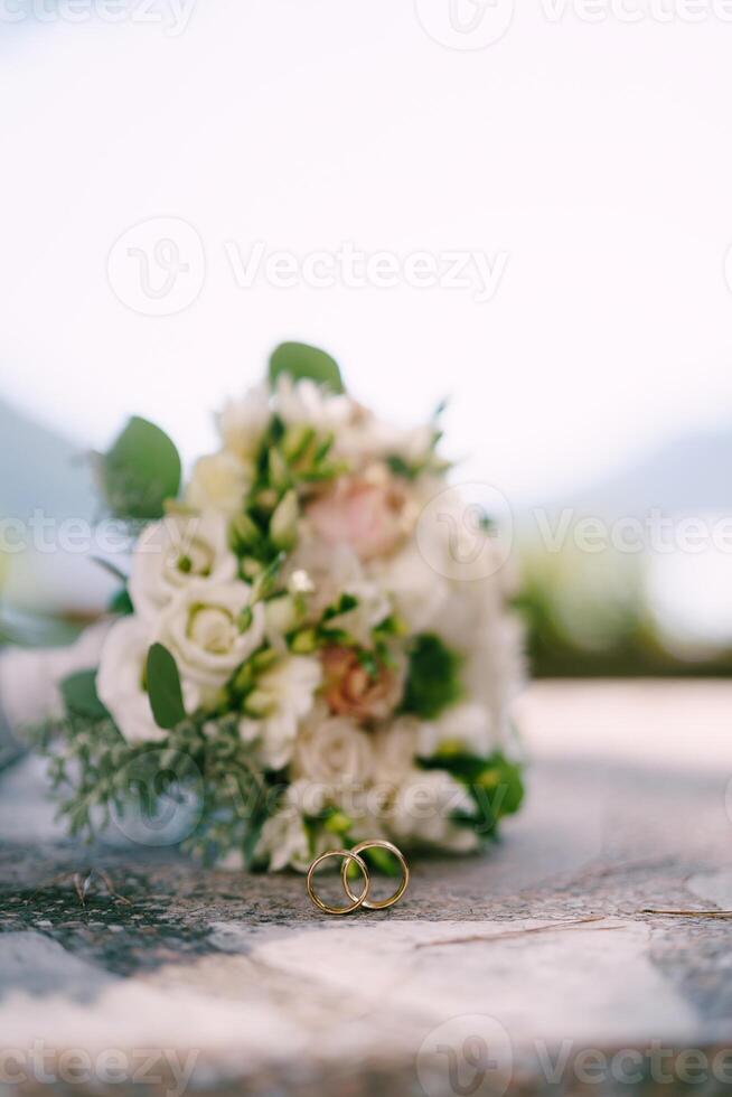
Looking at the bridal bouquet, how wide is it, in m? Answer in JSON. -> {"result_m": 0.242}
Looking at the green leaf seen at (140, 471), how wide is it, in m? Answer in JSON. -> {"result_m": 0.047}
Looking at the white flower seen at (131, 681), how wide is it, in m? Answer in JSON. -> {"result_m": 0.055}
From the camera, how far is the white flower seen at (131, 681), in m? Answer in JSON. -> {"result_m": 0.651}
